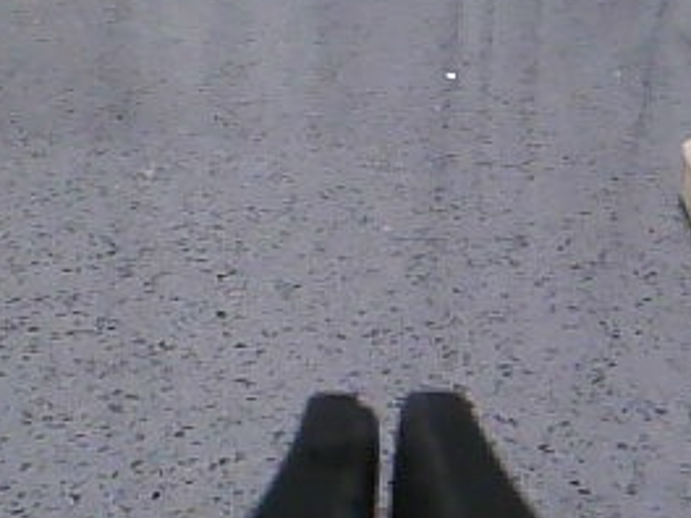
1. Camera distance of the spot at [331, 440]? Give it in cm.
Looks like 10.3 cm.
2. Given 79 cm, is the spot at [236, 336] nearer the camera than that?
Yes.
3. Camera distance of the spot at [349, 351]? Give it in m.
It's roughly 0.336 m from the lens.
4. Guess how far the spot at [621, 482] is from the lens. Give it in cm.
Depth: 28.6 cm.
